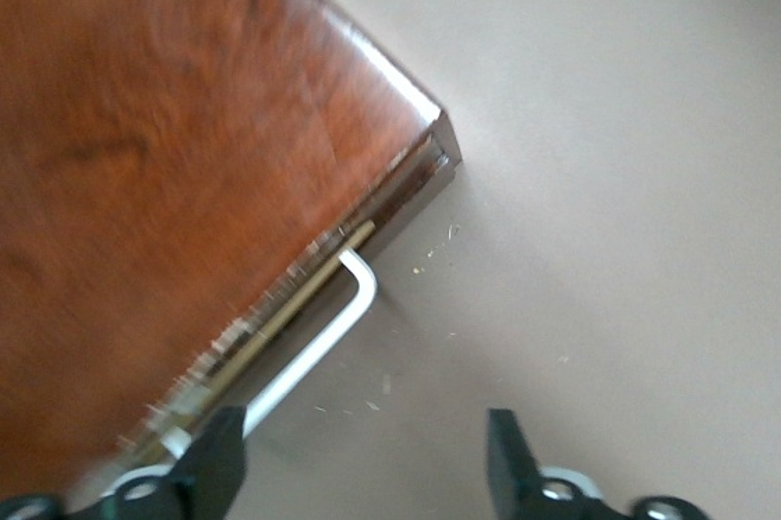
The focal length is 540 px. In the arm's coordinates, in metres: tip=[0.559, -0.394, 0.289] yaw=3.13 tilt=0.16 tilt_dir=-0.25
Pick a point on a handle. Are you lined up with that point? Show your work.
Handle: pixel (342, 324)
Spot straight below the gripper: (439, 281)
Offset right in the image ≈ -0.054 m
Offset up in the image ≈ -0.010 m
Image right, in the arm's axes = (cos(yaw), sin(yaw)) = (cos(3.13), sin(3.13)) = (-1.000, 0.012)
Image up, in the arm's axes = (-sin(yaw), cos(yaw)) = (-0.012, -1.000)
Move = offset right × image right + offset up × image up = -0.054 × (-1.000, 0.012) + (-0.010) × (-0.012, -1.000) = (0.054, 0.009) m
New position = tip + move = (0.559, -0.394) + (0.054, 0.009) = (0.613, -0.385) m
Distance to move = √(0.054² + 0.009²) = 0.055 m
Lined up (within 0.02 m)? 0.055 ≥ 0.02, so no
